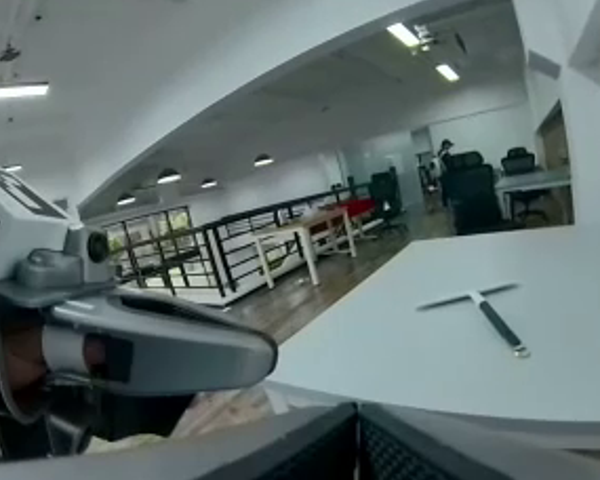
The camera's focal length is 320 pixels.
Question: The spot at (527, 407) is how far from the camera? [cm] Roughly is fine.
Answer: 30 centimetres.

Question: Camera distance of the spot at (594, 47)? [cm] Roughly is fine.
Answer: 92 centimetres.

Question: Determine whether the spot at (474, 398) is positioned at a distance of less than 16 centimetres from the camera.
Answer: No.

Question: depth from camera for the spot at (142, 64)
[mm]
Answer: 3776 millimetres.

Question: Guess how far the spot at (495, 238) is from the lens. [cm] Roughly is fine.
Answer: 105 centimetres.

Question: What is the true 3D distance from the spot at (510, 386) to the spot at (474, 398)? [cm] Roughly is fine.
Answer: 5 centimetres.

